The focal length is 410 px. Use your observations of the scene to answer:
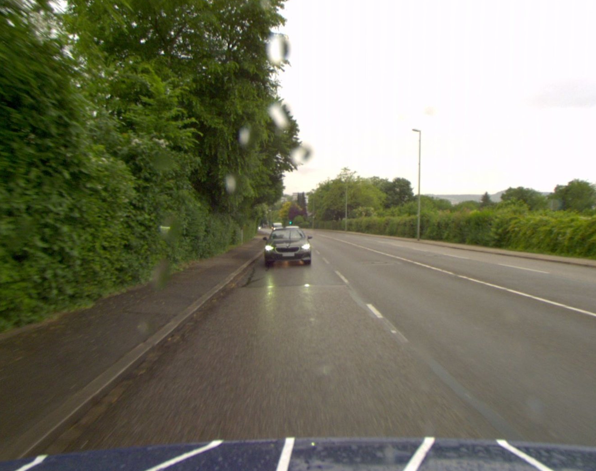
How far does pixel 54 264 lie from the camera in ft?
20.0

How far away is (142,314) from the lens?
7.19 meters

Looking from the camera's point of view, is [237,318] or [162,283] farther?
[162,283]

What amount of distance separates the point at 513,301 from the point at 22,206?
882cm

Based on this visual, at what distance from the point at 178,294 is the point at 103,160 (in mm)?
3329

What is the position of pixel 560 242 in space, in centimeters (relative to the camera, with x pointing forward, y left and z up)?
(2068, -1300, -32)

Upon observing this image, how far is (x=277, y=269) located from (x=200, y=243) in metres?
3.26

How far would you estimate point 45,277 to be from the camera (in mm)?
5798

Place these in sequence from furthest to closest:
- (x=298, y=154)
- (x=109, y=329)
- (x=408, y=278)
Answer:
(x=298, y=154) → (x=408, y=278) → (x=109, y=329)

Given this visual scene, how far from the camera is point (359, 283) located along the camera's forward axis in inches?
464

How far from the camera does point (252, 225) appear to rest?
3918cm

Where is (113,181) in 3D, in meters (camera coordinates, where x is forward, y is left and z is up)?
(7.12, 3.21, 0.94)

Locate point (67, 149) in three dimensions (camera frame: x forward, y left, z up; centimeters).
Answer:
(572, 325, 121)

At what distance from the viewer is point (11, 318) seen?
552cm

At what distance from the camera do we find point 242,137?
17.1 m

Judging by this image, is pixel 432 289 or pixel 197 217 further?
pixel 197 217

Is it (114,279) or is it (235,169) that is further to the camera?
(235,169)

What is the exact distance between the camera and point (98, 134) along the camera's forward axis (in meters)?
8.42

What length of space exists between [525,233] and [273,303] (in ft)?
65.8

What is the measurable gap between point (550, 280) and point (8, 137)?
42.5ft

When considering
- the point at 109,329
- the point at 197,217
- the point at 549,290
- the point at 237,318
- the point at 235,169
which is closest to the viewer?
the point at 109,329

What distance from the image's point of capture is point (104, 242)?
746 cm

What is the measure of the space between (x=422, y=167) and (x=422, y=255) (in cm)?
1936
